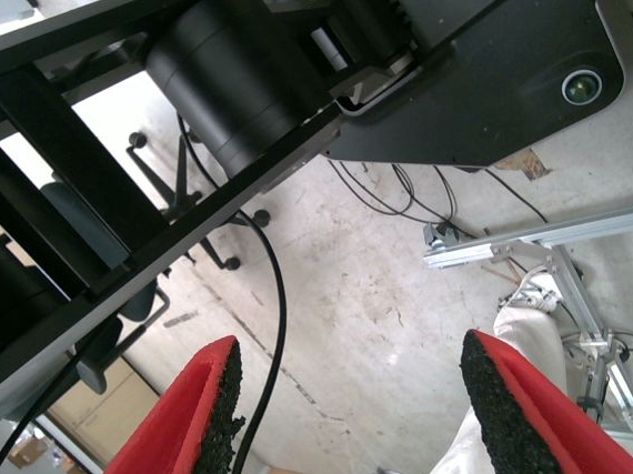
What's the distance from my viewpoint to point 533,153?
Approximately 1.012m
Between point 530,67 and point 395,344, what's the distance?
Approximately 1.299m
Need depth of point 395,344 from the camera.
Approximately 1.754m
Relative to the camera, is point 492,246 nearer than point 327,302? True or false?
True
